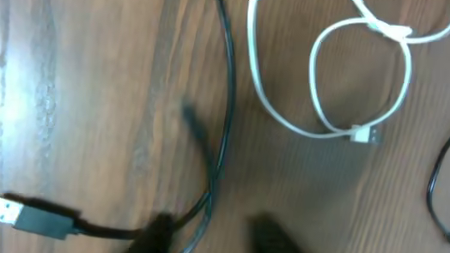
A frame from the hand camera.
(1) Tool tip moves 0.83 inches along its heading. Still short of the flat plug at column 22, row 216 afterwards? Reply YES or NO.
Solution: YES
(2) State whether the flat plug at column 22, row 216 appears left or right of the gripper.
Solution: left
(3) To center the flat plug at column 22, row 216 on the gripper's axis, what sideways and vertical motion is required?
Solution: left: 4.1 inches, then down: 1.5 inches
